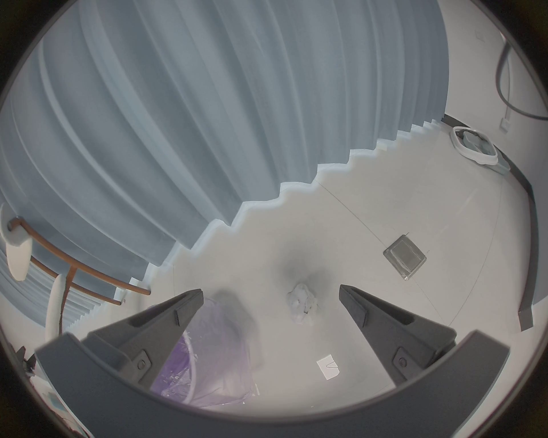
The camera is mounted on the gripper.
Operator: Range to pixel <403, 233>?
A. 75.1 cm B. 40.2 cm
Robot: B. 40.2 cm
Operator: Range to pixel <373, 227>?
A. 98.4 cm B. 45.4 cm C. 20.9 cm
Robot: B. 45.4 cm
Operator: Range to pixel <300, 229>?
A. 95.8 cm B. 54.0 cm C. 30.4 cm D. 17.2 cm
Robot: B. 54.0 cm
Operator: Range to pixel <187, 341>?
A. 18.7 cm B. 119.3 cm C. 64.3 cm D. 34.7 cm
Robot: A. 18.7 cm
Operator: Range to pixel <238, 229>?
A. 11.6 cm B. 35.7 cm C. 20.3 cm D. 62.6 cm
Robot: D. 62.6 cm
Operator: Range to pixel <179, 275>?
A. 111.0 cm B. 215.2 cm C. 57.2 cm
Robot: C. 57.2 cm
